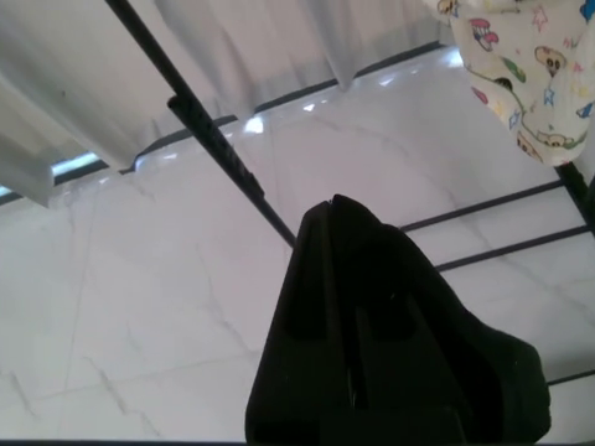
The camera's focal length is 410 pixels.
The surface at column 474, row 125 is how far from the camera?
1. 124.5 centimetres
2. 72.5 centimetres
1
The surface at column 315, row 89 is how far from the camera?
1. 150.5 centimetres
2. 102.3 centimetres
1
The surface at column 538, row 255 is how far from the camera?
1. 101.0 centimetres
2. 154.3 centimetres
1
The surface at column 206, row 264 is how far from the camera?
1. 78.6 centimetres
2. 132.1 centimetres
2
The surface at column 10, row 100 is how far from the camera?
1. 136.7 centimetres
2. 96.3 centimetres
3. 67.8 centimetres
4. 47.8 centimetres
1
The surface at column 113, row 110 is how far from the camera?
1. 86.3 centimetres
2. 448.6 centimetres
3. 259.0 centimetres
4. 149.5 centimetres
4
